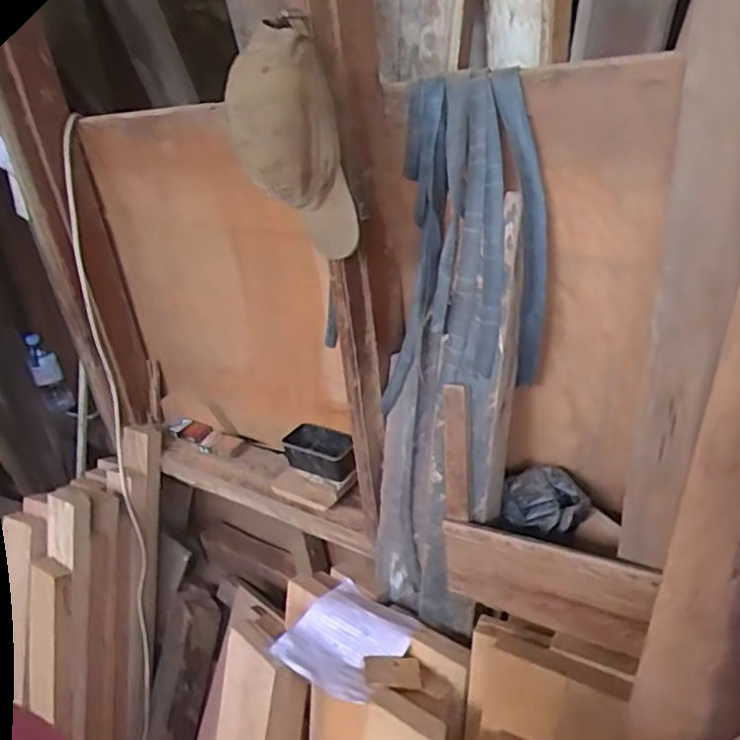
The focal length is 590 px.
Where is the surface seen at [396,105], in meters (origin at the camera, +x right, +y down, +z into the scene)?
(0.034, -0.341, 0.765)

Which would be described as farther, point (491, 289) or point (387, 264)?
point (387, 264)

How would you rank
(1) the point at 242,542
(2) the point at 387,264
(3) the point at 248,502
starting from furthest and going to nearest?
(1) the point at 242,542 > (3) the point at 248,502 > (2) the point at 387,264

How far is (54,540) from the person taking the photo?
1139 millimetres

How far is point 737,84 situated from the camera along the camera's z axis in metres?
0.553

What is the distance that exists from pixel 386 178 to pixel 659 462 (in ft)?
1.603

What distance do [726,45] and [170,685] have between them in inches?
57.62

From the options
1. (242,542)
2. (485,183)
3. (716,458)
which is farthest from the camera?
(242,542)

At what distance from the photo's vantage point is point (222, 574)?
1.389 m

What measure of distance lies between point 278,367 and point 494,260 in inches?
22.14

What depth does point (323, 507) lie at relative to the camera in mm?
1064

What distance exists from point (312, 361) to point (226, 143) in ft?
1.358

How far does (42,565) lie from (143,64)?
1002 millimetres

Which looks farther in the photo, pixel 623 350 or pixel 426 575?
pixel 426 575

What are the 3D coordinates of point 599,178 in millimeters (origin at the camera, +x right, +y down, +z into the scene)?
(268, -224, 695)

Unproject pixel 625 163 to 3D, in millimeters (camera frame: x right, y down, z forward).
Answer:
(288, -232, 668)

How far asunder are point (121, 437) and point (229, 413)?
0.771ft

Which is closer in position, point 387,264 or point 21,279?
point 387,264

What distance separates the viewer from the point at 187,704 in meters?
1.308

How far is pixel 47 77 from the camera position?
962 mm

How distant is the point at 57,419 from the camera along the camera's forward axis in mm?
1578

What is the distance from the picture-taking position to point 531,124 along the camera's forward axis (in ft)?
2.298

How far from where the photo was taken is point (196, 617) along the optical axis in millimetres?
1311
